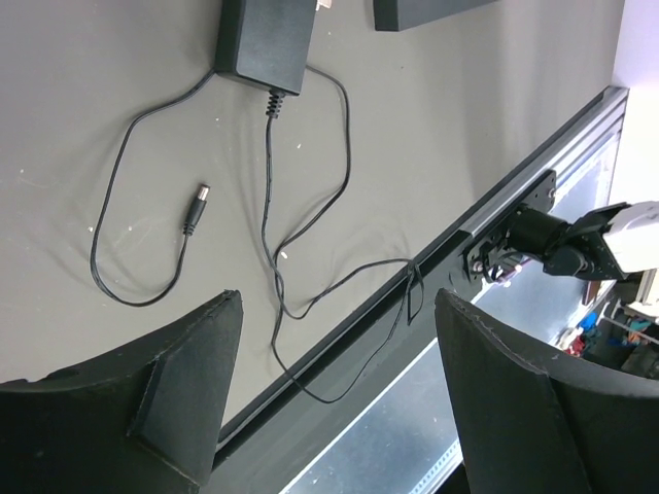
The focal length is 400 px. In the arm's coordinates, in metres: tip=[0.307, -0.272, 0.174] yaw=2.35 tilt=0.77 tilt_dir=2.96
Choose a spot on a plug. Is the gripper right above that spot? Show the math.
Plug: at (194, 211)
Where the gripper would land: (188, 192)
Offset right in the picture ≈ 0.000 m
Offset up in the picture ≈ -0.011 m
Picture right, in the arm's axes = (cos(yaw), sin(yaw)) = (cos(2.35), sin(2.35)) = (-0.703, 0.711)
Picture up, in the arm's axes = (-sin(yaw), cos(yaw)) = (-0.711, -0.703)
Move = offset right × picture right + offset up × picture up = 0.000 × (-0.703, 0.711) + (-0.011) × (-0.711, -0.703) = (0.008, 0.008) m
Target = tip + move = (0.307, -0.272) + (0.008, 0.008) = (0.315, -0.264) m
Length of the move = √(0.008² + 0.008²) = 0.011 m
Lined up (within 0.02 m)? 0.011 < 0.02, so yes
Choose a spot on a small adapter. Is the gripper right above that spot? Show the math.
Small adapter: at (263, 42)
Where the gripper would land: (188, 192)
Offset right in the picture ≈ 0.043 m
Offset up in the picture ≈ 0.087 m
Picture right, in the arm's axes = (cos(yaw), sin(yaw)) = (cos(2.35), sin(2.35)) = (-0.703, 0.711)
Picture up, in the arm's axes = (-sin(yaw), cos(yaw)) = (-0.711, -0.703)
Move = offset right × picture right + offset up × picture up = 0.043 × (-0.703, 0.711) + 0.087 × (-0.711, -0.703) = (-0.092, -0.031) m
Target = tip + move = (0.307, -0.272) + (-0.092, -0.031) = (0.215, -0.303) m
Length of the move = √((-0.092)² + (-0.031)²) = 0.097 m
Lined up (within 0.02 m)? 0.097 ≥ 0.02, so no
